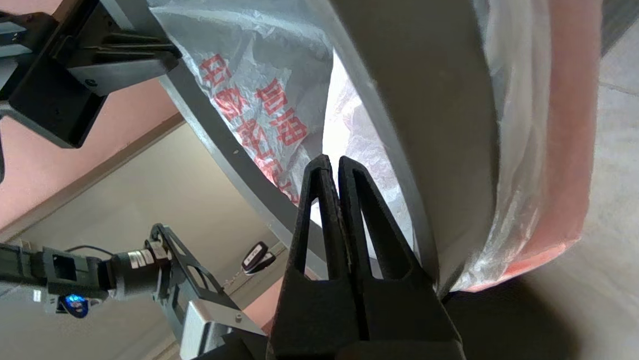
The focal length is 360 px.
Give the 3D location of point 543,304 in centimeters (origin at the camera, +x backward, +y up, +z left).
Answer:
(-55.1, -19.0, -34.3)

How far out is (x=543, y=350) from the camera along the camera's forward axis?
0.533m

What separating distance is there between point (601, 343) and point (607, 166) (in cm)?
32.2

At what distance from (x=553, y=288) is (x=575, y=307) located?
3.3cm

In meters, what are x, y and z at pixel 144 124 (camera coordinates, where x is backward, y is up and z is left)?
(-0.746, 0.117, 0.371)

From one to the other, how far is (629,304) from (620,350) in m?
0.108

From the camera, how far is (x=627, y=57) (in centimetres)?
26.7

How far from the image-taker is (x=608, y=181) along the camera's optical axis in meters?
0.341

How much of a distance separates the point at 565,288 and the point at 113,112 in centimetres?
81.9

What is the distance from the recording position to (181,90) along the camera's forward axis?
256mm

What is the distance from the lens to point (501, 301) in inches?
22.01

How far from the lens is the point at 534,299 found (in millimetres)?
560

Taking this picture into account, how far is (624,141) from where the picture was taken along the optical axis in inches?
12.03

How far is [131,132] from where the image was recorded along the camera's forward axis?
2.415 ft

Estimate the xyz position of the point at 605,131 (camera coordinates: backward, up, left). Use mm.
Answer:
(-312, 42, -246)

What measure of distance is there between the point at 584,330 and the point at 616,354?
42mm

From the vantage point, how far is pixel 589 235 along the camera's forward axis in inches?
16.00
